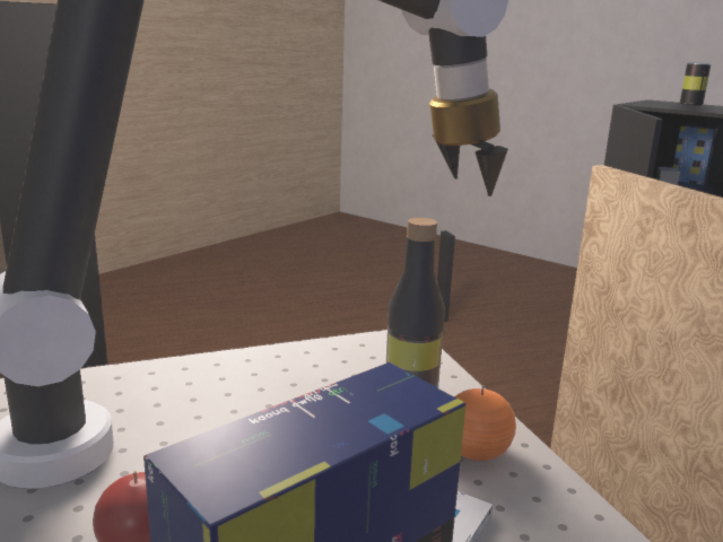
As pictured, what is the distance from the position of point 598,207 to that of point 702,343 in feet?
0.873

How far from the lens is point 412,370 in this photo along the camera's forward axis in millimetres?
704

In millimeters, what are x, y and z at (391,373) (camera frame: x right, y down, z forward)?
(18, 62, 403)

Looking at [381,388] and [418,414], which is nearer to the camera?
[418,414]

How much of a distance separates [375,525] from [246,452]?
3.22 inches

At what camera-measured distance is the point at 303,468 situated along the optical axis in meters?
0.312

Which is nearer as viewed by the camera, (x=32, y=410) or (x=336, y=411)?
(x=336, y=411)

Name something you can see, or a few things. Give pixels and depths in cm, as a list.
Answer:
- bottle [417, 307]: 68.3 cm

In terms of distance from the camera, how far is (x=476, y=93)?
2.563 feet

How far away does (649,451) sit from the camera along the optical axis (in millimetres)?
975

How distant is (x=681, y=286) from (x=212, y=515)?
2.592 ft

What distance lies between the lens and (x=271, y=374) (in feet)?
2.774

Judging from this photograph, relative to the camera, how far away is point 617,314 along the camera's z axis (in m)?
1.013

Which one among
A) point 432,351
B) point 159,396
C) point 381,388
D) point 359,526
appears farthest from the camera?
point 159,396

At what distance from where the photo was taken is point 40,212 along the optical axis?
0.573 metres

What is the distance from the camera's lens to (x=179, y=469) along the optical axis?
0.308 metres

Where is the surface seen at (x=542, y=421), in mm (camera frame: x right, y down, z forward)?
(667, 555, 2450)

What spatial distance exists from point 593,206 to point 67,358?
31.00 inches
